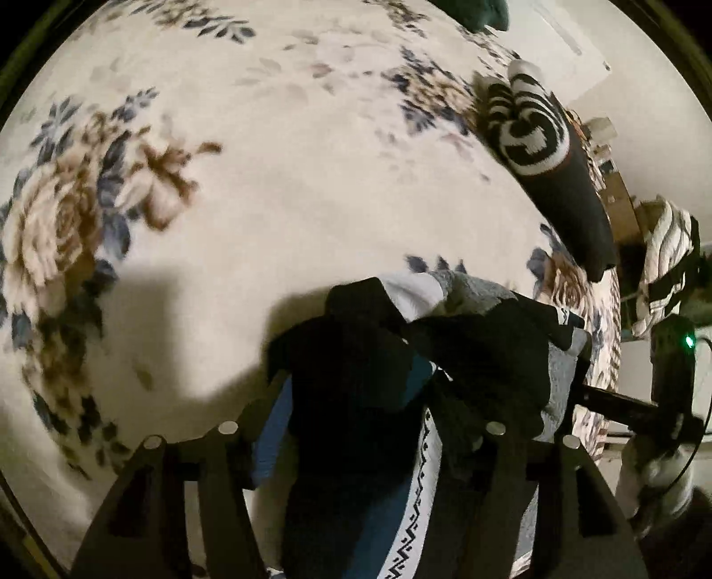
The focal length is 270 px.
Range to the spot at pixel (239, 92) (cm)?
Somewhere near 12.8cm.
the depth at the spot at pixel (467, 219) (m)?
0.191m from the camera.
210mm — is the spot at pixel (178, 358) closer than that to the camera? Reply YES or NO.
YES
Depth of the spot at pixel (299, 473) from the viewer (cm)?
The spot at pixel (299, 473) sits about 11.4cm away.
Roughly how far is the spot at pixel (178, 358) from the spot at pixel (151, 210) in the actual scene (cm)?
approx 7.4cm
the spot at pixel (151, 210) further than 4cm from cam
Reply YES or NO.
YES
